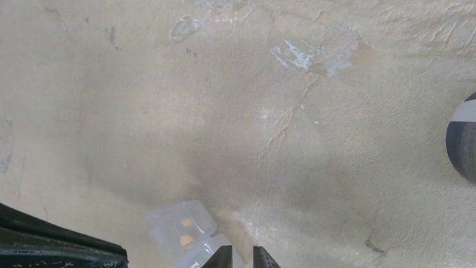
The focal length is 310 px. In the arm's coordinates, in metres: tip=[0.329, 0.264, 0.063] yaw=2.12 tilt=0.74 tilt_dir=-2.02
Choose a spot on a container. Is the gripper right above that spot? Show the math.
Container: pixel (178, 221)
Going straight down, the gripper lands at: (276, 218)
Error right in the image ≈ -0.066 m
Error up in the image ≈ -0.006 m
Image right, in the arm's axes = (cos(yaw), sin(yaw)) = (cos(2.12), sin(2.12)) = (-0.522, 0.853)
Image up, in the arm's axes = (-sin(yaw), cos(yaw)) = (-0.853, -0.522)
Move = error right * image right + error up * image up = -0.066 * (-0.522, 0.853) + (-0.006) * (-0.853, -0.522) = (0.040, -0.053) m
Target = tip + move = (0.329, 0.264) + (0.040, -0.053) = (0.369, 0.211) m
Distance to move = sqrt(0.040^2 + (-0.053)^2) = 0.066 m
Lined up (within 0.02 m)? 0.066 >= 0.02, so no
